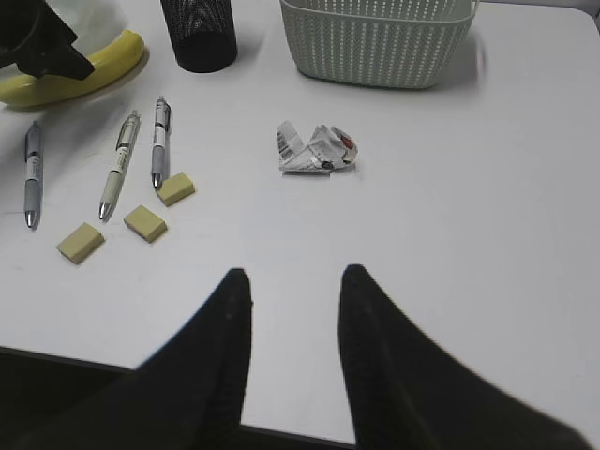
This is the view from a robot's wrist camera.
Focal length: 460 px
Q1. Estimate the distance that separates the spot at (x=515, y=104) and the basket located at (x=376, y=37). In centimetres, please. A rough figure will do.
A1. It's about 17 cm.

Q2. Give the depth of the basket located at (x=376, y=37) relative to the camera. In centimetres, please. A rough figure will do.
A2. Maybe 46 cm.

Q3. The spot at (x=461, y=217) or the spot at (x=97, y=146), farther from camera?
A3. That's the spot at (x=97, y=146).

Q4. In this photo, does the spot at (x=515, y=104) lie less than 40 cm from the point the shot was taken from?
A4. No

